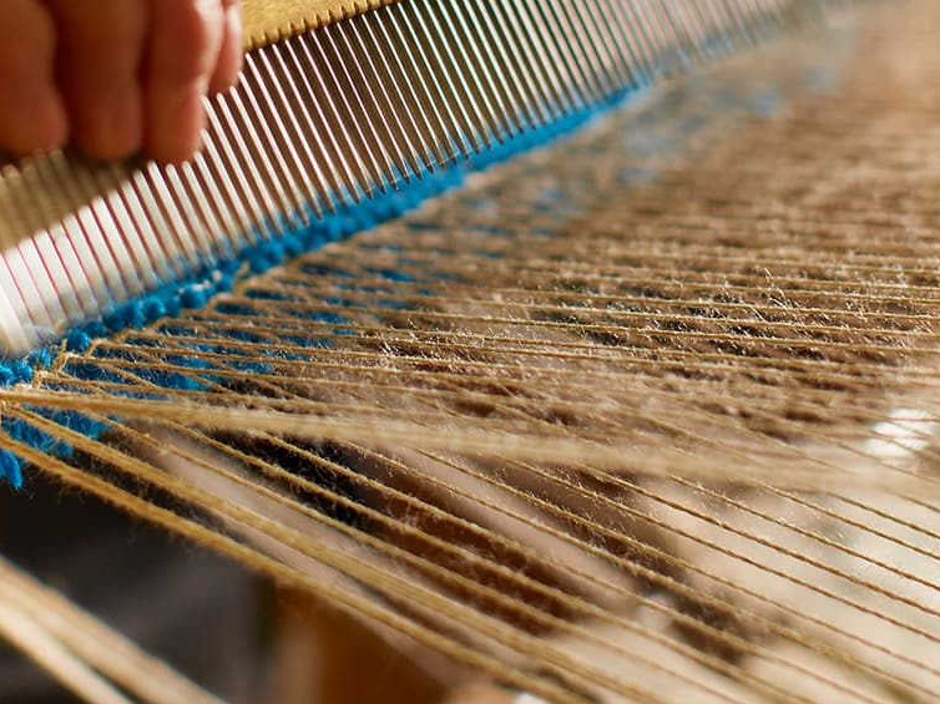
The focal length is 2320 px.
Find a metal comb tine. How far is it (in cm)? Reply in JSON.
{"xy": [375, 102], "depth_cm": 48.3}
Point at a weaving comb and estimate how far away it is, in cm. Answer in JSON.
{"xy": [464, 24], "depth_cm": 50.4}
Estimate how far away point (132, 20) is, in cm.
39.5
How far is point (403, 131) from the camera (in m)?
0.49
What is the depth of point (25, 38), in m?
0.39
